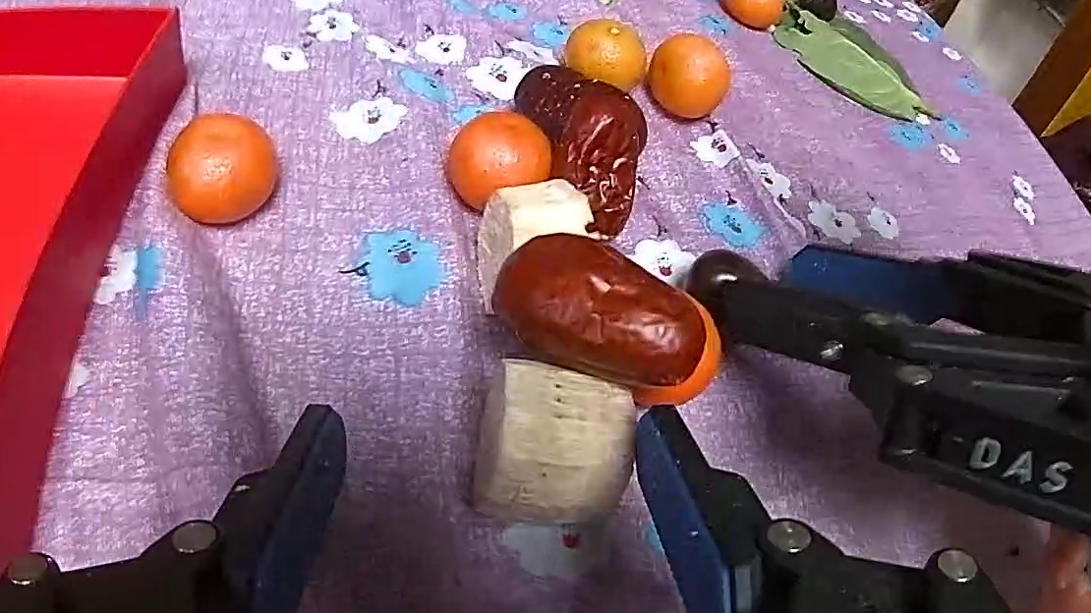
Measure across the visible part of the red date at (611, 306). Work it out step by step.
Physical size ≈ 2.6 cm
Edge pixels: (586, 374), (630, 259)
Size in the image = √((630 − 586)² + (374 − 259)²) = 123 px
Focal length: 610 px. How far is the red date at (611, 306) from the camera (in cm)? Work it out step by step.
Depth = focal length × physical size ÷ size in the image = 610 × 2.6 ÷ 123 = 12.9 cm
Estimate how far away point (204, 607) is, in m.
0.06
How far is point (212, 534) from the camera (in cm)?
7.6
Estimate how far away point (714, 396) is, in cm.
16.4
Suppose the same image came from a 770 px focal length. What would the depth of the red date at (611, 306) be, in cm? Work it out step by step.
Depth = focal length × physical size ÷ size in the image = 770 × 2.6 ÷ 123 = 16.3 cm
